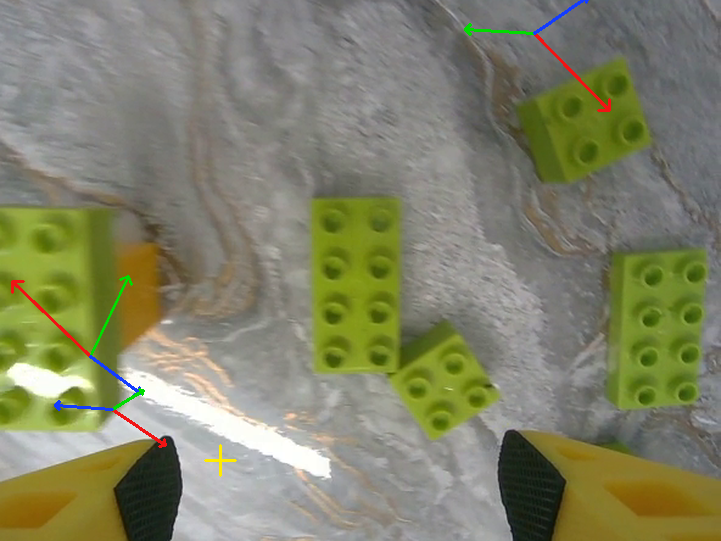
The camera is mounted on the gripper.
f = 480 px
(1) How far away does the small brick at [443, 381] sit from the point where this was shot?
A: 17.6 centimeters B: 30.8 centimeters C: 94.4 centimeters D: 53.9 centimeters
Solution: A
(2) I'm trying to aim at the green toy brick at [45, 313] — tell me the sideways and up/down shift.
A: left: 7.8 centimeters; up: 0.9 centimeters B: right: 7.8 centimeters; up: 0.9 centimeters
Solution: A
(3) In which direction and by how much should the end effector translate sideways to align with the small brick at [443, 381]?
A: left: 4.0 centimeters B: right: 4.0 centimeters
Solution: B
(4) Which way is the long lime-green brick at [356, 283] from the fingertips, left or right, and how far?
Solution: Right: 0.7 centimeters
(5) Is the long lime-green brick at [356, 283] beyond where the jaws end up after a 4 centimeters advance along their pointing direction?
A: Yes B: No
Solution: A
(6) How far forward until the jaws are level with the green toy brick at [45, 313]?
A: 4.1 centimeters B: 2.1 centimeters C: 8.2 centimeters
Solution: A
